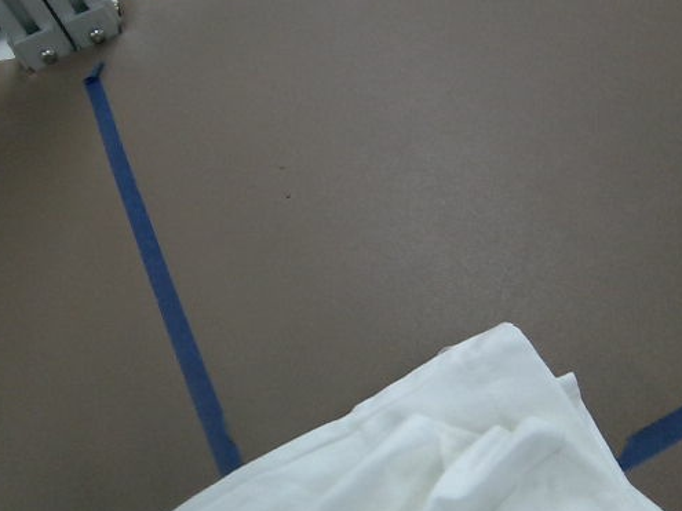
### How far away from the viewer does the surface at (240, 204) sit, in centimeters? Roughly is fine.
It's about 33 centimeters away.

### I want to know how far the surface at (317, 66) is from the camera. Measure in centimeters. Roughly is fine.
Looks like 38 centimeters.

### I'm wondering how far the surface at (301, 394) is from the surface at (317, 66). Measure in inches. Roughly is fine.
I get 8 inches.

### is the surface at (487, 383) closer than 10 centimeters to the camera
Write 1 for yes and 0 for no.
0

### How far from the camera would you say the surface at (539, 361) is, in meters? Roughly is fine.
0.25 meters, roughly.

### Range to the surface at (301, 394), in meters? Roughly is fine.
It's 0.27 meters away.

